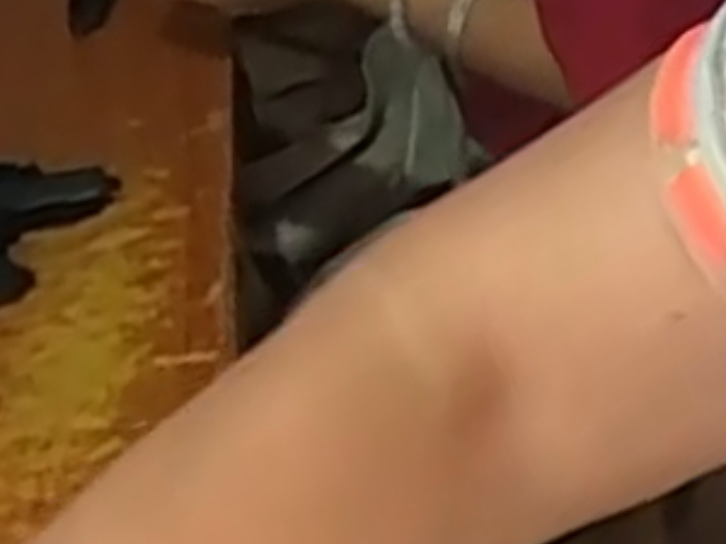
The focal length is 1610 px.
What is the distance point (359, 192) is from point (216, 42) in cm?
14.4

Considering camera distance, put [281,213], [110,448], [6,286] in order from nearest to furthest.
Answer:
[110,448] < [6,286] < [281,213]

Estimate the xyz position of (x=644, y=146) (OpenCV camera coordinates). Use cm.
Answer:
(5.6, -2.5, 31.9)

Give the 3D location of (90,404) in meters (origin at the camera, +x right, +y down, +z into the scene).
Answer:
(-0.105, 0.051, 0.645)

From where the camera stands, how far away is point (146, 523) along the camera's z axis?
13.76 inches

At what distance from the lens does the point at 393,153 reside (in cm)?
98.7

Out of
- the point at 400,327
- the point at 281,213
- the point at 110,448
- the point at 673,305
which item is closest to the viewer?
the point at 673,305

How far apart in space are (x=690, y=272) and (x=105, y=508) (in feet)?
0.45

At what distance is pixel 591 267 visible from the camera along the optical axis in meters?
0.33

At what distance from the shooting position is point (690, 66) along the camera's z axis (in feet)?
1.03

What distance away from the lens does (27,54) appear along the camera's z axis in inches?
35.08

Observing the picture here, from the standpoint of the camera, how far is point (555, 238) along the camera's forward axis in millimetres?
341

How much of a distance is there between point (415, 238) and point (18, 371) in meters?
0.34

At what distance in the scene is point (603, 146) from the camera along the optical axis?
0.33 m

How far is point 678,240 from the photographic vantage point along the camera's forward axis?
308mm

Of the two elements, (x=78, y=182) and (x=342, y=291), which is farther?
(x=78, y=182)

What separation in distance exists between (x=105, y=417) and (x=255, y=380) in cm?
28.1

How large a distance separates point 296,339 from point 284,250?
0.58 m

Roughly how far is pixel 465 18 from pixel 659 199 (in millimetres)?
450

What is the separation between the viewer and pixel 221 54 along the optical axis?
867 millimetres

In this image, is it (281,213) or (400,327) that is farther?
(281,213)

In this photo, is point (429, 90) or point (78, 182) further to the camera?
point (429, 90)

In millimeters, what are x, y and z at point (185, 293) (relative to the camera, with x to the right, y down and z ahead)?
(-74, 9, 691)
